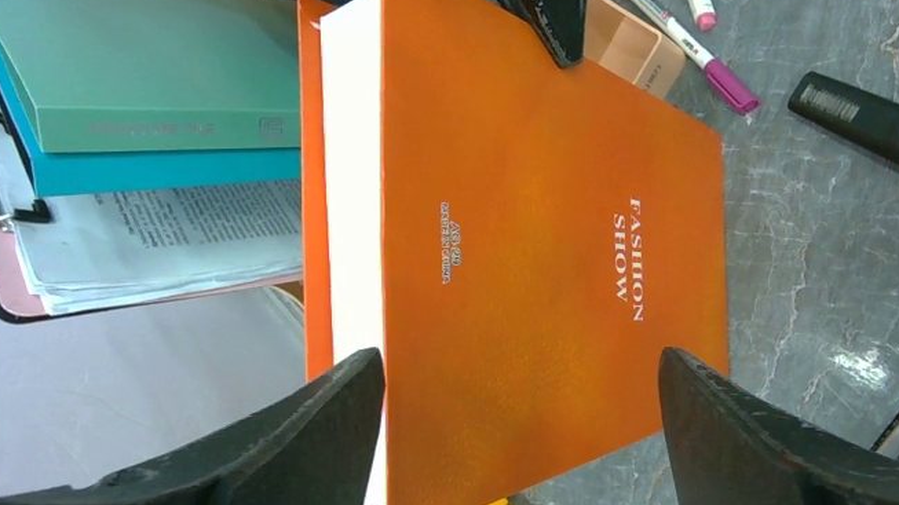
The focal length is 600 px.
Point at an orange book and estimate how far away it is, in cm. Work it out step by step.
Pixel: (516, 245)
Endpoints: (505, 12), (522, 489)
Size in pixels = √((522 - 505)² + (489 - 12)²) = 477 px
Physical size ≈ 17.3 cm
Distance from the camera = focal length · physical size / size in pixels = 600 · 17.3 / 477 = 21.8 cm
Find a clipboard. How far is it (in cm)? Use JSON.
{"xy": [18, 307], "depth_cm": 29.0}
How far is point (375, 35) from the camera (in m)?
0.180
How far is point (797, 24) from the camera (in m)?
0.353
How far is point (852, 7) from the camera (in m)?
0.336
